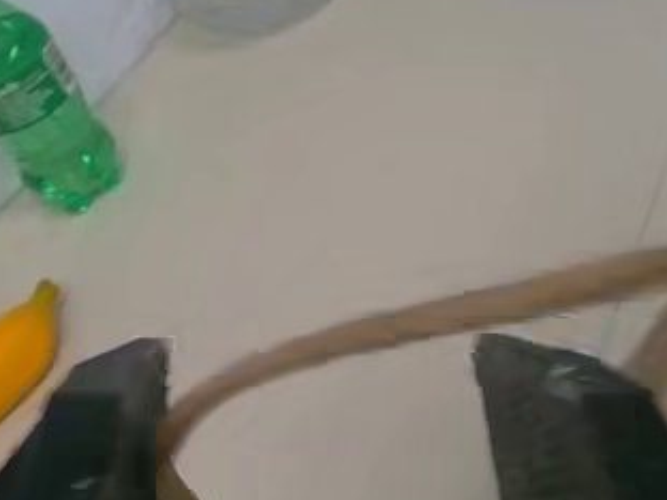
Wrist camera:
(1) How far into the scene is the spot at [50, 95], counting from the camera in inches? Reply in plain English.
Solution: It's roughly 18.6 inches from the lens.
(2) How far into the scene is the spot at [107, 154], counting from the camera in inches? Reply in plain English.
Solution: It's roughly 20.7 inches from the lens.
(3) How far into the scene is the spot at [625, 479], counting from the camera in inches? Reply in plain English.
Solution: It's roughly 2.7 inches from the lens.
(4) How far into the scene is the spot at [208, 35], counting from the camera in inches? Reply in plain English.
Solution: It's roughly 25.6 inches from the lens.
